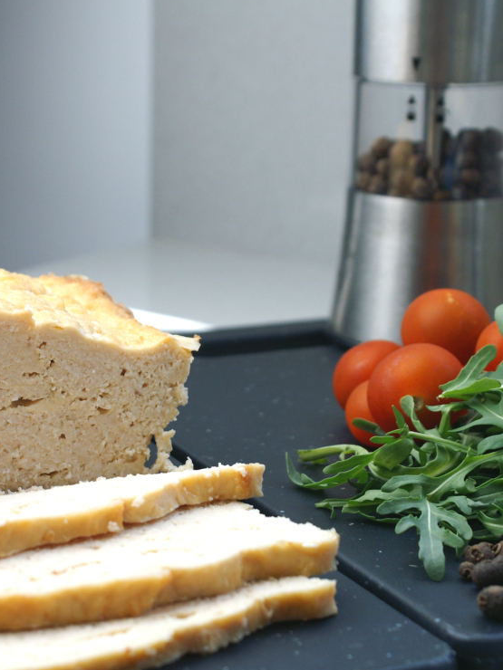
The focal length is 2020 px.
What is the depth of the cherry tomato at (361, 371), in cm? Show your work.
Endpoints: (397, 343), (339, 405)
Real size ≈ 2.4 cm
Size in the image = √((397 - 339)² + (405 - 343)²) = 85 px
Depth = focal length × real size / size in the image = 2020 × 2.4 / 85 = 57.0 cm
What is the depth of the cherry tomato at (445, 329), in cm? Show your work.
Endpoints: (406, 309), (480, 333)
Real size ≈ 2.3 cm
Size in the image = √((480 - 406)² + (333 - 309)²) = 78 px
Depth = focal length × real size / size in the image = 2020 × 2.3 / 78 = 59.6 cm
